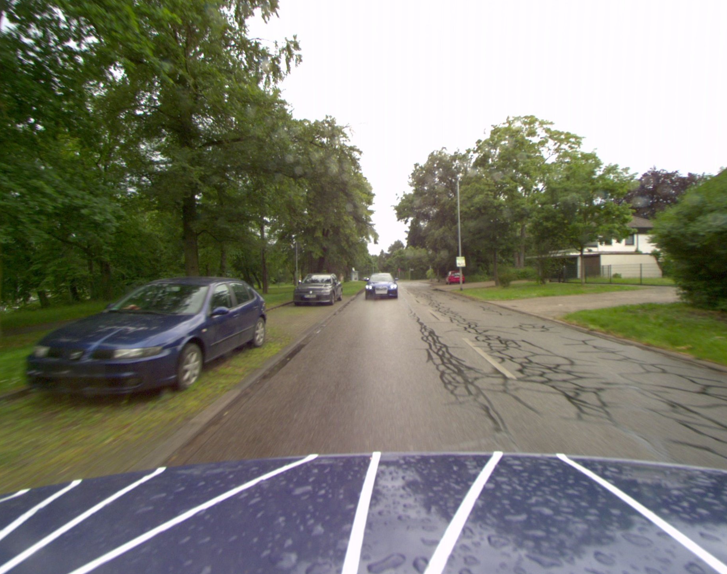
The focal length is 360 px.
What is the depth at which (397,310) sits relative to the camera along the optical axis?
47.5 feet

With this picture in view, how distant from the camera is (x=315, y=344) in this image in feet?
27.4

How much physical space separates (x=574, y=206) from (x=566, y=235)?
208 cm

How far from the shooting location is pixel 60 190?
9.56 meters

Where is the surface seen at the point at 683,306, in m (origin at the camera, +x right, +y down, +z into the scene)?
(10.16, 0.61, 10.99)

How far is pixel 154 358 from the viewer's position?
435 centimetres

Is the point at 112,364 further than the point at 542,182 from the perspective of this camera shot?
No

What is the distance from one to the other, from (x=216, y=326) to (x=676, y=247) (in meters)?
11.9

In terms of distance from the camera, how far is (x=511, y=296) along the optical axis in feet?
64.2

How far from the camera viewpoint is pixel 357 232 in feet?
110

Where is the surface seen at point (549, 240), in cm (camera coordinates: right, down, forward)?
(1345, -339, 2524)

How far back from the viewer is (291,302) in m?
18.0

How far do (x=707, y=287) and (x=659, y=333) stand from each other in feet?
11.1

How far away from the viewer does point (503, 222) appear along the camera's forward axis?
26112 mm

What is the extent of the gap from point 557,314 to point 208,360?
1171 centimetres

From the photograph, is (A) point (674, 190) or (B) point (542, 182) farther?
(A) point (674, 190)

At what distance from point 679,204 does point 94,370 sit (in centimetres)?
1399

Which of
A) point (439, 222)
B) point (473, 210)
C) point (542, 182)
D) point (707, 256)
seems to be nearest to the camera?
point (707, 256)

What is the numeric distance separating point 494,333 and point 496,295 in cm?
1190

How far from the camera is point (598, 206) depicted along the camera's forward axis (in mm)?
20465

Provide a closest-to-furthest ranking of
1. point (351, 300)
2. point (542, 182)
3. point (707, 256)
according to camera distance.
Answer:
point (707, 256), point (351, 300), point (542, 182)

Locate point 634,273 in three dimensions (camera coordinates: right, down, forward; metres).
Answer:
(25.04, -1.29, 32.02)

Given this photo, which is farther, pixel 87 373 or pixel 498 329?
pixel 498 329
